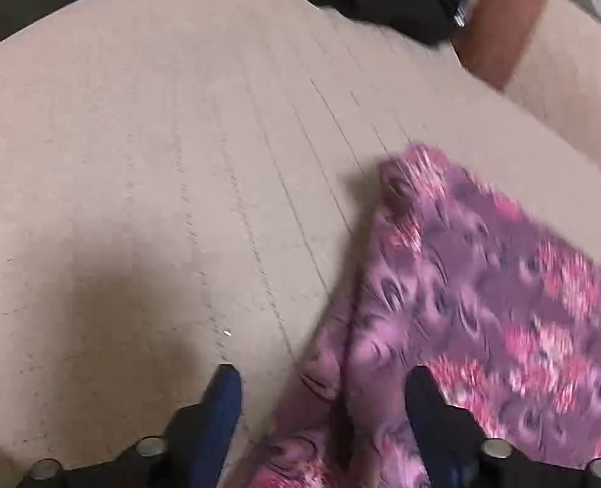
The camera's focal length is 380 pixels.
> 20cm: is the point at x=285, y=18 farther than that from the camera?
yes
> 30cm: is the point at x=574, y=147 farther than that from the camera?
yes
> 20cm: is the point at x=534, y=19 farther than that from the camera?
yes
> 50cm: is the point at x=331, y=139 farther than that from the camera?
no
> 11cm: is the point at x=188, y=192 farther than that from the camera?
yes
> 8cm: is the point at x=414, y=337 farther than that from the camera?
yes
